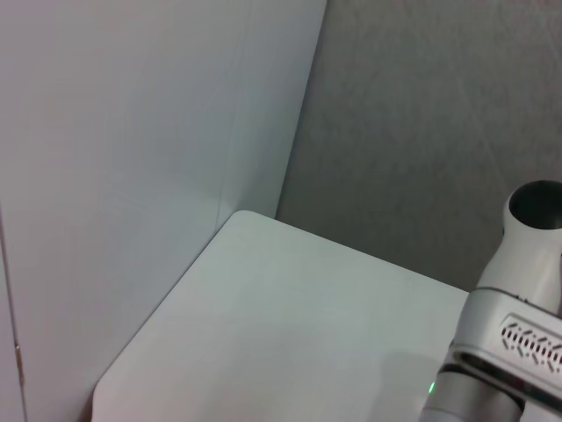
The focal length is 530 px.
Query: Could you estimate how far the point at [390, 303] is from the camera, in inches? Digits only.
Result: 29
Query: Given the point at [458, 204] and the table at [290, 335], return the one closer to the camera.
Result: table at [290, 335]
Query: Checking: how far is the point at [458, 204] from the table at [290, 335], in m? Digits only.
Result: 0.58
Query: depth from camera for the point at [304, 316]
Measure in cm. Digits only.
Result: 68
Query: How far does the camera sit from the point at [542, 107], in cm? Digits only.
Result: 94
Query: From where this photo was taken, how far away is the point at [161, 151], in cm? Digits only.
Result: 51
